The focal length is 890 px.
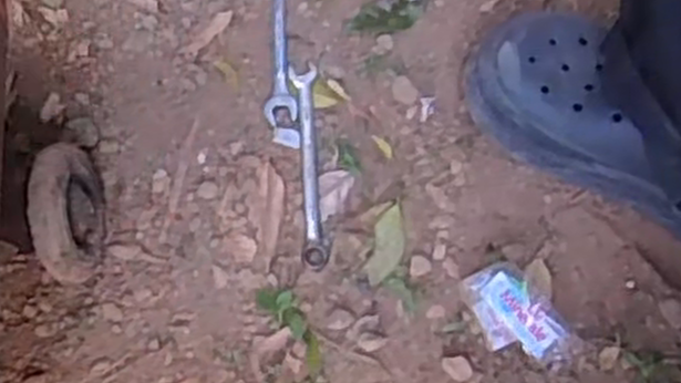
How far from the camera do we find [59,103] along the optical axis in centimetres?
68.5

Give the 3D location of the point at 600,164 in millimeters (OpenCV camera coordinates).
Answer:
(181, -19, 624)

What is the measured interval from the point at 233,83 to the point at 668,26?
1.057ft

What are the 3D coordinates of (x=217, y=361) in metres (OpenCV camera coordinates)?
(-0.087, 0.119, 0.626)

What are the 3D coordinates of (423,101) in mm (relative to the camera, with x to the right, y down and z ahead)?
(65, -71, 696)

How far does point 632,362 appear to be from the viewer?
24.92 inches

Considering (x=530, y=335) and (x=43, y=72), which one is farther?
(x=43, y=72)

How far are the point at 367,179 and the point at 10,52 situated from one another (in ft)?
0.988

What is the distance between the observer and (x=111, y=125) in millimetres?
683

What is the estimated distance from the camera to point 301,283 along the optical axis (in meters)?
0.645

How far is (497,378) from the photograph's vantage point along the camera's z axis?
2.056 ft

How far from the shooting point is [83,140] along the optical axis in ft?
2.223

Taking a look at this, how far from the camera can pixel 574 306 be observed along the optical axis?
645mm

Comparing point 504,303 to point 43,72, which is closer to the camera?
point 504,303

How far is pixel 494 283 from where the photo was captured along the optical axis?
2.063ft

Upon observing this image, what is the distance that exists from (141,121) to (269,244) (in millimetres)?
143

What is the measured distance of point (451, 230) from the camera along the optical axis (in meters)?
0.663

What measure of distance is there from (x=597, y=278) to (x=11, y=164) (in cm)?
44.7

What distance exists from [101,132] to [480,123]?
0.291 metres

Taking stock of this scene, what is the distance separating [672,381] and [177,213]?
14.70 inches
